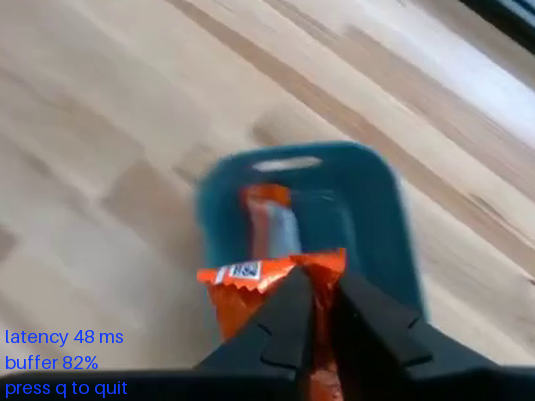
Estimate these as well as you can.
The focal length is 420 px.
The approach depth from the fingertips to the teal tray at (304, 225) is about 13.8 cm.
